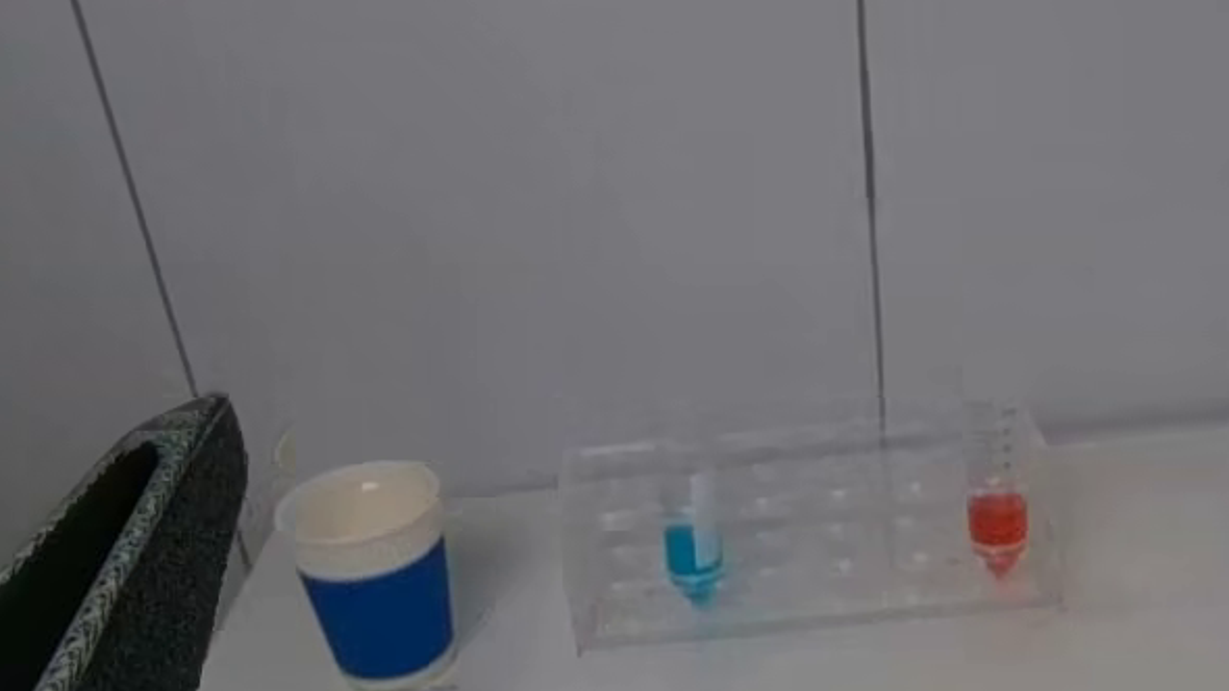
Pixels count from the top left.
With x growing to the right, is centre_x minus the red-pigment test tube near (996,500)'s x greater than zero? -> no
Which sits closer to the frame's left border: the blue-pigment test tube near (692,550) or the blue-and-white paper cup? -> the blue-and-white paper cup
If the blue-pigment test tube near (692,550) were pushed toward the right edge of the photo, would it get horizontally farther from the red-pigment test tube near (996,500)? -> no
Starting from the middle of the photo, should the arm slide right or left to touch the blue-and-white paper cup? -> left
